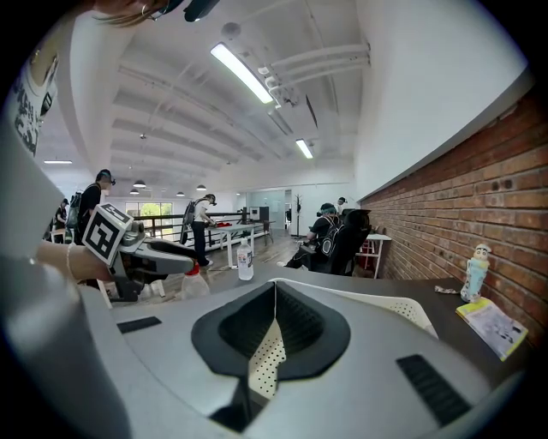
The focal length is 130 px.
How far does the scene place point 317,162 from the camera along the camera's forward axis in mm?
4810

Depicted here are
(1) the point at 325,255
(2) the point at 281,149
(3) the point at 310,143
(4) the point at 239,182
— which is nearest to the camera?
(1) the point at 325,255

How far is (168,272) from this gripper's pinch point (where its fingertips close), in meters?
0.18

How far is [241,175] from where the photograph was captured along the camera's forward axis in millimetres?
5824

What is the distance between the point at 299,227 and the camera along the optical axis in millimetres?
5132

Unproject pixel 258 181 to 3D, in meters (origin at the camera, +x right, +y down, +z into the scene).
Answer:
(-0.787, -1.628, 5.623)

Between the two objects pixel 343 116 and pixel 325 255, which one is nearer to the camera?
pixel 325 255

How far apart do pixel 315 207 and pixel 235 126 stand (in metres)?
3.87

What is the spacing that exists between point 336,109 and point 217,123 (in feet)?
10.30

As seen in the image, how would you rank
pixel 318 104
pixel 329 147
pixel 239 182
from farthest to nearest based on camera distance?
pixel 239 182, pixel 329 147, pixel 318 104

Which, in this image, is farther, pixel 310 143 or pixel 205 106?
pixel 310 143

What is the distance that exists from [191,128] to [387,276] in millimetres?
5290

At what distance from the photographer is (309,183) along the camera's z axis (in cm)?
492.7

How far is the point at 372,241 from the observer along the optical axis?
1.54 m

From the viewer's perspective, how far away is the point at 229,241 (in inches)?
95.10

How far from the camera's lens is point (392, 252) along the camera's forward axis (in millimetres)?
1258

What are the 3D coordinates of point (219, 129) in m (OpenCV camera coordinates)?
(-1.741, -2.751, 3.360)

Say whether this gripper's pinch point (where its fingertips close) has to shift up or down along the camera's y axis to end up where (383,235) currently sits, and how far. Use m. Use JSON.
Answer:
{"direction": "down", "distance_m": 0.211}

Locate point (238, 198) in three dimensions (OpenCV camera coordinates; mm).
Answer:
(-1621, -836, 5452)

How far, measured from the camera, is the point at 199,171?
5.55 metres

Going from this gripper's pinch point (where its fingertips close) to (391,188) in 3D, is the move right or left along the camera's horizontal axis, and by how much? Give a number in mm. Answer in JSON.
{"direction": "right", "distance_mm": 1541}

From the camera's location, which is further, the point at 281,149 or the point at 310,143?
the point at 281,149

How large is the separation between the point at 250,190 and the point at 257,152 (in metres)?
1.71

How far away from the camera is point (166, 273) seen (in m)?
0.16

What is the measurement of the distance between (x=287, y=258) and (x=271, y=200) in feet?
9.89

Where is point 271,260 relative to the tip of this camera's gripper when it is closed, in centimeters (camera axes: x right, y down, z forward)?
(-8.2, 92.5, 277.2)

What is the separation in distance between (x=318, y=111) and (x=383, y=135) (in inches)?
72.25
